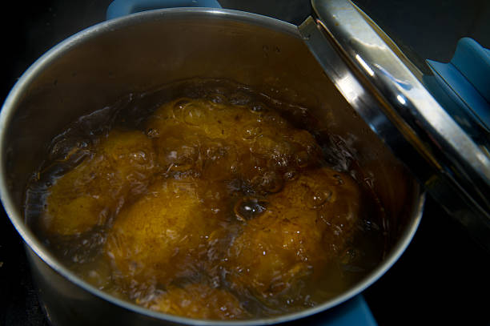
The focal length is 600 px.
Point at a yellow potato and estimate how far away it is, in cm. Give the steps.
Pixel: (229, 142)
Opposite edges: (149, 129), (320, 154)
Size in the image = sqrt((320 - 149)^2 + (154 - 129)^2) = 173 px
Real size: about 9.0 cm
Depth = focal length * real size / size in the image = 600 * 9.0 / 173 = 31.2 cm
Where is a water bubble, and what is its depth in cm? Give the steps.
Pixel: (249, 208)
Opposite edges: (234, 211), (267, 203)
Size in the image = sqrt((267 - 234)^2 + (211 - 203)^2) = 34 px
Real size: about 1.6 cm
Depth = focal length * real size / size in the image = 600 * 1.6 / 34 = 28.2 cm
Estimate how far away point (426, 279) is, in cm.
31.9
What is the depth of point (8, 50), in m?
0.374
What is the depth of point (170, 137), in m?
0.311
